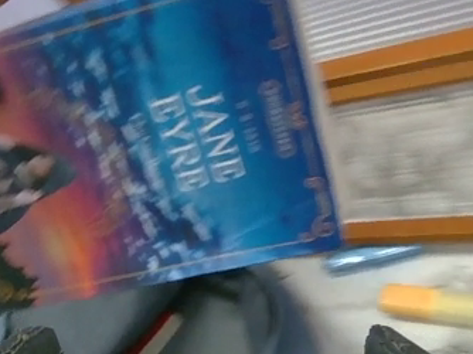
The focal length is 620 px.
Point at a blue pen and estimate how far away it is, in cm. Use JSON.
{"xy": [367, 257], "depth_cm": 50.6}
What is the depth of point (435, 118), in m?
0.56
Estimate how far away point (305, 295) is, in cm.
53.3
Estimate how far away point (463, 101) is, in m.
0.55
